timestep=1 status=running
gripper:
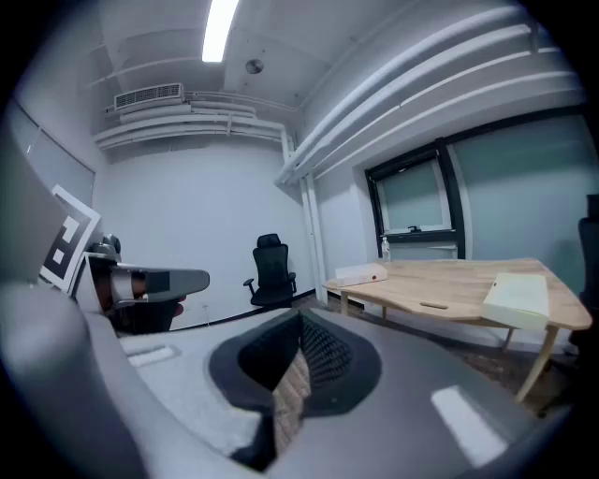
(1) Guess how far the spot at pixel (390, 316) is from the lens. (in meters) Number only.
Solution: 1.37
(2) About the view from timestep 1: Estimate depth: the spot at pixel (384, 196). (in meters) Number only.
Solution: 1.58
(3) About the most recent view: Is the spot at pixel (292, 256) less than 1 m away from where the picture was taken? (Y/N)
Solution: N
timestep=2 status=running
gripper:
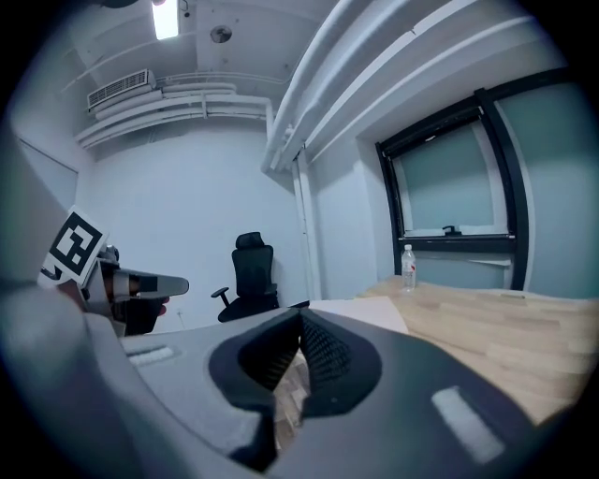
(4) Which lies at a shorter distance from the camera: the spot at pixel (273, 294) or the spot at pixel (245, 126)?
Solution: spot at pixel (273, 294)
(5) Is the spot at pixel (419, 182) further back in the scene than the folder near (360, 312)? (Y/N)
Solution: Y
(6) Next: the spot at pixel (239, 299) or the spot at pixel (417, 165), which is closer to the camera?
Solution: spot at pixel (417, 165)
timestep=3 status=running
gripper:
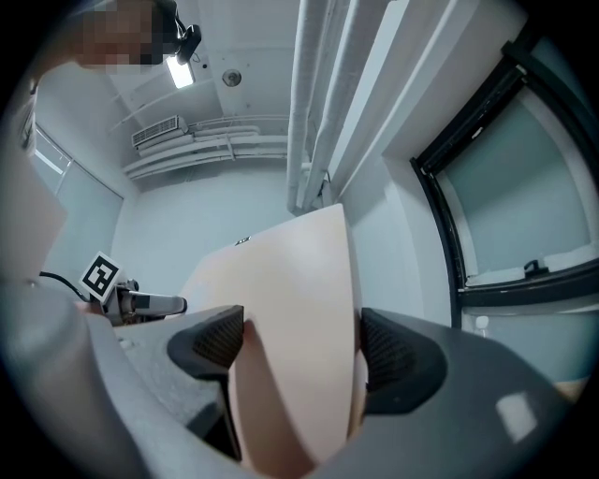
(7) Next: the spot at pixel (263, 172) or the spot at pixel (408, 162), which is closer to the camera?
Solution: spot at pixel (408, 162)
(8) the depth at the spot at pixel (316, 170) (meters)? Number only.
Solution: 1.12
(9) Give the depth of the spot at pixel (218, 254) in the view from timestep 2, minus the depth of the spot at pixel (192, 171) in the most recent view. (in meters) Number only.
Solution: -0.31
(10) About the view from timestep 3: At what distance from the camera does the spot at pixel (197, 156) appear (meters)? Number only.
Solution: 1.56
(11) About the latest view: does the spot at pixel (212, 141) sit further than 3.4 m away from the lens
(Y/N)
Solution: N
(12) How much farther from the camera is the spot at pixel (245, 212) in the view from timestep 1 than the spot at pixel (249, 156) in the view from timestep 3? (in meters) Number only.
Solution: 0.32
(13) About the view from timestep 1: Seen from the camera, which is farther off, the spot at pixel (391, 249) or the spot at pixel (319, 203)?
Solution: spot at pixel (319, 203)
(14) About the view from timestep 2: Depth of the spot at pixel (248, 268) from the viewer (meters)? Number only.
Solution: 1.58
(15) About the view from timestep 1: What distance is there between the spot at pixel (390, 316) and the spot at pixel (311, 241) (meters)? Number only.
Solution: 1.47
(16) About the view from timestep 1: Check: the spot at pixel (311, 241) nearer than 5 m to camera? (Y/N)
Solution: Y
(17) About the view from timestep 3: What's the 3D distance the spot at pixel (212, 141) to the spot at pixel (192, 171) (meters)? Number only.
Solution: 0.86
